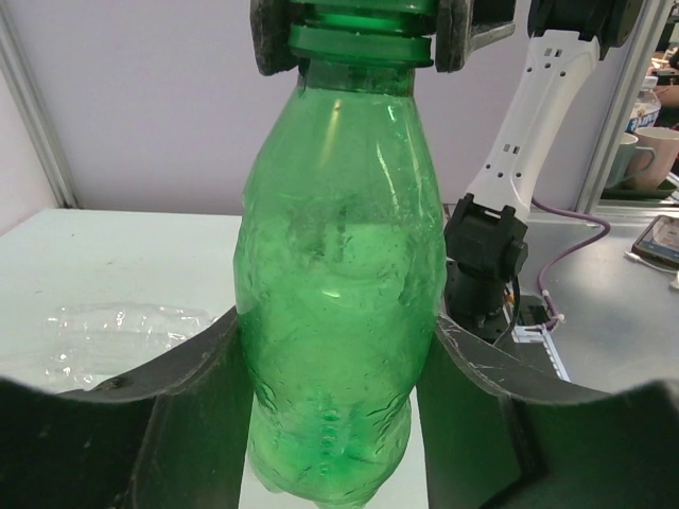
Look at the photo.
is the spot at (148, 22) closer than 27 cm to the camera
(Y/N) N
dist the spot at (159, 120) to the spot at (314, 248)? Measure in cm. About 78.2 cm
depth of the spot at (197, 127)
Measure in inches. About 29.8 in
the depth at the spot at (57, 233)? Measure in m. About 0.710 m
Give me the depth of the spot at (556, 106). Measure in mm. About 420 mm
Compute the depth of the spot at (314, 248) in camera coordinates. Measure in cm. About 9.3 cm
